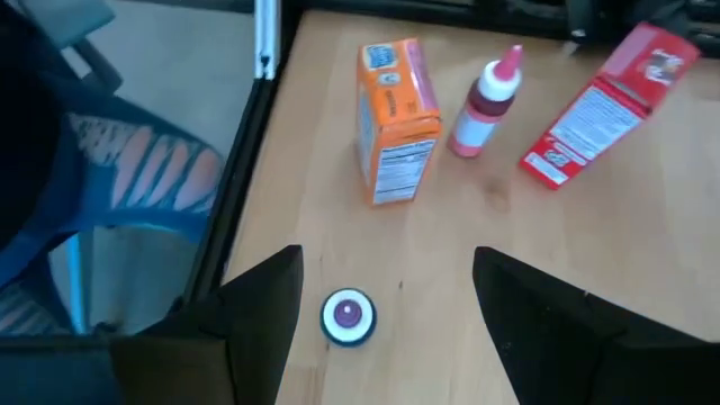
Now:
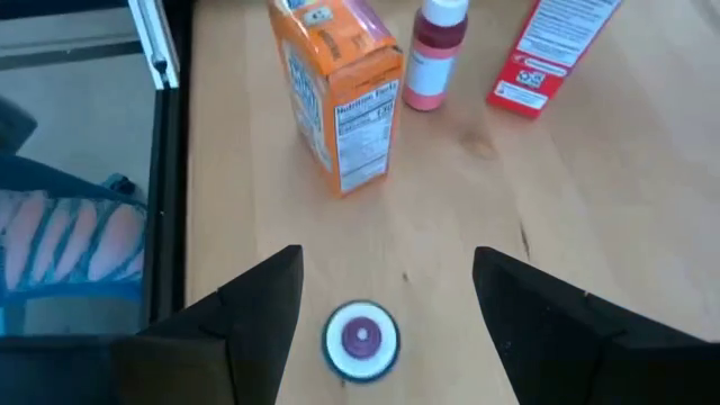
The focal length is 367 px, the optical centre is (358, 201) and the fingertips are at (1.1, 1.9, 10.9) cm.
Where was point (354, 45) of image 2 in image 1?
[408, 109]
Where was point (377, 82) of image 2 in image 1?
[418, 138]
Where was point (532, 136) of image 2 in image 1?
[546, 203]
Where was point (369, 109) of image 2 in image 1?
[408, 154]
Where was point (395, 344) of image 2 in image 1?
[370, 322]
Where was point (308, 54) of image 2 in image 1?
[374, 104]
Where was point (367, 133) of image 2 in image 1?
[403, 168]
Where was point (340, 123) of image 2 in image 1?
[383, 158]
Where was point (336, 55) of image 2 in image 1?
[393, 113]
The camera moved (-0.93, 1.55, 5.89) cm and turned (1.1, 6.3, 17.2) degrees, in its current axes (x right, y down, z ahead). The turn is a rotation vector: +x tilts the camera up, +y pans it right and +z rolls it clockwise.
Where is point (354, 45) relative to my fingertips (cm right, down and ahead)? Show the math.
Match in image 1: (408, 109)
Lens distortion: small
Corrected for the turn = (408, 109) rotated by (-1.1, -6.3, -17.2) degrees = (340, 112)
Shift in y = 112 - 45 = 67 px
Pixels from centre = 112 - 201 = -89 px
Depth = (focal length * move down - pixels from centre * move ahead) / shift = (367 * 1.55 - (-89) * 5.89) / 67 = (568.85 - (-524.21)) / 67 = 1093.06 / 67 = 16.3 cm
Right of the camera = (x - centre x) * depth / focal length = (354 - 358) * 16.3 / 367 = -0.2 cm
Down from the camera = (y - centre y) * depth / focal length = (45 - 201) * 16.3 / 367 = -6.9 cm
Offset = (right, down, depth) - fingertips = (-0.2, -6.9, 16.3) - (1.1, 1.9, 10.9) = (-1.3, -8.8, 5.4) cm
Would closing now pinch that exact spot? no
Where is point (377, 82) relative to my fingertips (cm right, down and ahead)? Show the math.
Match in image 1: (418, 138)
Lens distortion: small
Corrected for the turn = (418, 138) rotated by (-1.1, -6.3, -17.2) degrees = (358, 137)
Shift in y = 137 - 82 = 55 px
Pixels from centre = 137 - 201 = -64 px
Depth = (focal length * move down - pixels from centre * move ahead) / shift = (367 * 1.55 - (-64) * 5.89) / 55 = (568.85 - (-376.96)) / 55 = 945.81 / 55 = 17.2 cm
Right of the camera = (x - centre x) * depth / focal length = (377 - 358) * 17.2 / 367 = 0.9 cm
Down from the camera = (y - centre y) * depth / focal length = (82 - 201) * 17.2 / 367 = -5.6 cm
Offset = (right, down, depth) - fingertips = (0.9, -5.6, 17.2) - (1.1, 1.9, 10.9) = (-0.2, -7.5, 6.3) cm
Would closing now pinch that exact spot? no
